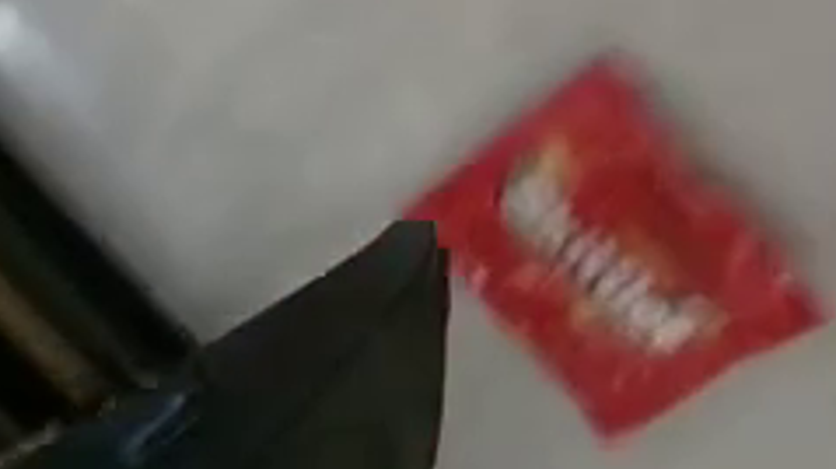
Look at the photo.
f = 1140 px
<question>The red packet — how wide is it in reality?</question>
<answer>The width of the red packet is 8.2 cm.</answer>
